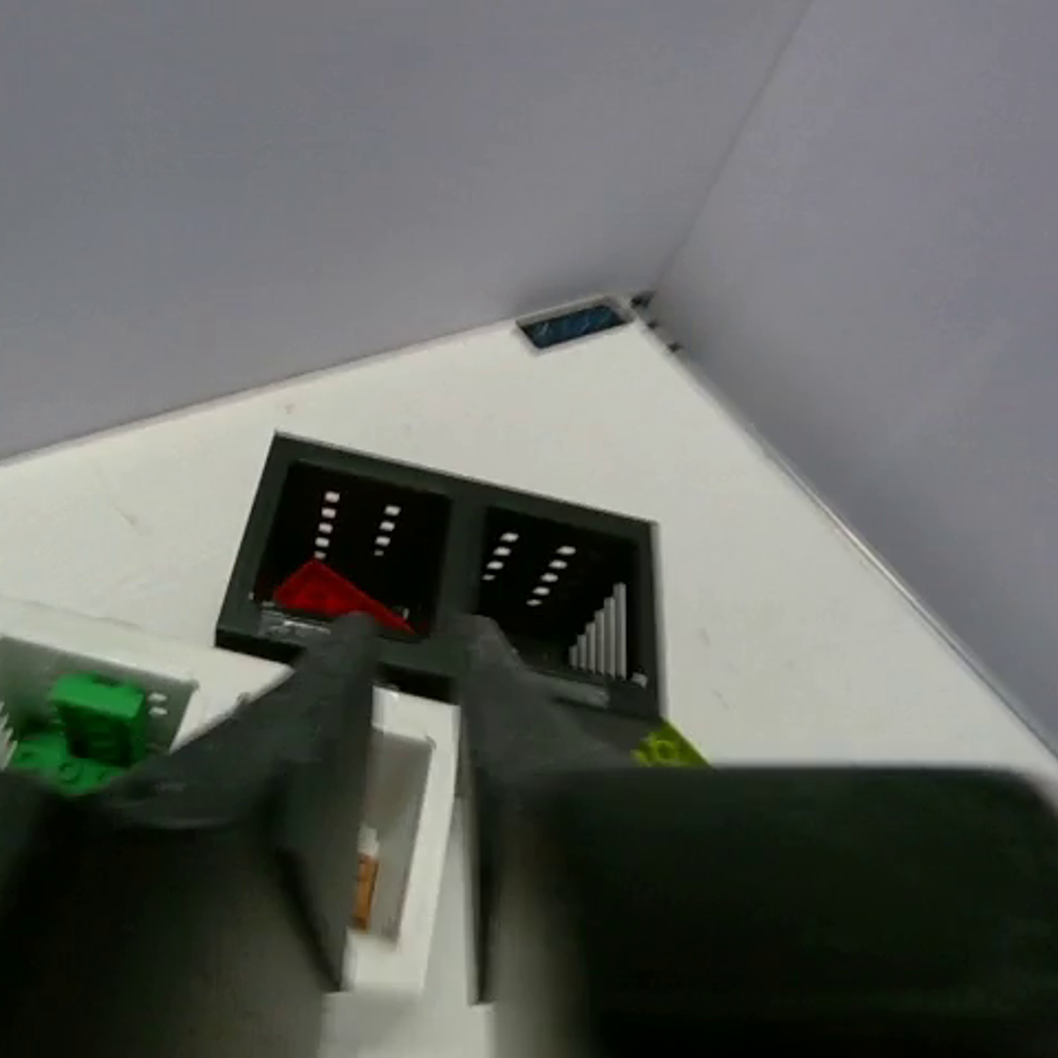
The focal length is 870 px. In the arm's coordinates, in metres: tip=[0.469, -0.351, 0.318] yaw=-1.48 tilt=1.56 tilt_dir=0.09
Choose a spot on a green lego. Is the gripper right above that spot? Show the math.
Green lego: at (102, 715)
Spot straight below the gripper: (263, 990)
Offset right in the image ≈ -0.079 m
Offset up in the image ≈ 0.068 m
Image right, in the arm's axes = (cos(yaw), sin(yaw)) = (cos(-1.48), sin(-1.48)) = (0.091, -0.996)
Image up, in the arm's axes = (-sin(yaw), cos(yaw)) = (0.996, 0.091)
Move = offset right * image right + offset up * image up = -0.079 * (0.091, -0.996) + 0.068 * (0.996, 0.091) = (0.061, 0.085) m
Target = tip + move = (0.469, -0.351) + (0.061, 0.085) = (0.530, -0.266) m
Length of the move = sqrt(0.061^2 + 0.085^2) = 0.105 m
Lined up (within 0.02 m)? 0.105 >= 0.02, so no
